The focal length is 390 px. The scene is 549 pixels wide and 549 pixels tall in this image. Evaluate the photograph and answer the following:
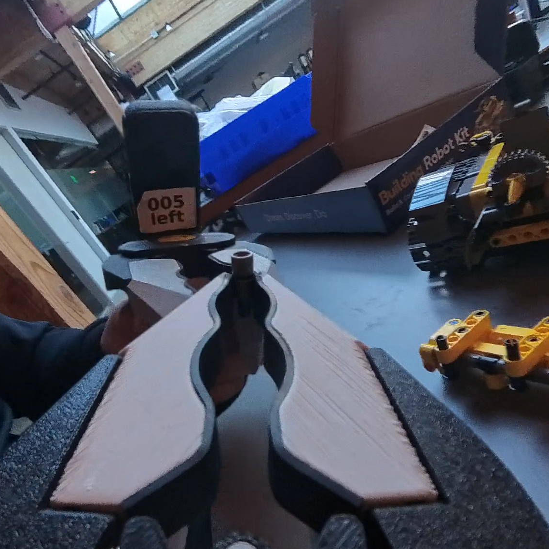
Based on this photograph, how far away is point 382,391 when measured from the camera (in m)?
0.085

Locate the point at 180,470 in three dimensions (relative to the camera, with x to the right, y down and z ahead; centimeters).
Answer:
(-1.7, 3.5, 6.3)

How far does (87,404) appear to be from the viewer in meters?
0.075

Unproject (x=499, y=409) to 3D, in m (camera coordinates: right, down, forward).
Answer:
(0.107, 0.067, 0.190)

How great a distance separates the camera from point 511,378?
171 millimetres

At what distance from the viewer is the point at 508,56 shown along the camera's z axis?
549 millimetres

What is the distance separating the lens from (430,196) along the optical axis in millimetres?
286

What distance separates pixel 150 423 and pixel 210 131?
83.3cm

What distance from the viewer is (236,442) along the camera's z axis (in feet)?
0.843

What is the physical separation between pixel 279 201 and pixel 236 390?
352mm

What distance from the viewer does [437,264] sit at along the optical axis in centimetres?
30.5

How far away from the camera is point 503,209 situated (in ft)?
0.801

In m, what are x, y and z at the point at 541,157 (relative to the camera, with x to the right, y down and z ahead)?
(0.141, -0.059, 0.230)

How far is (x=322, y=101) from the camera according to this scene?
0.739 m

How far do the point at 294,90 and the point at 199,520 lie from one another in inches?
29.69
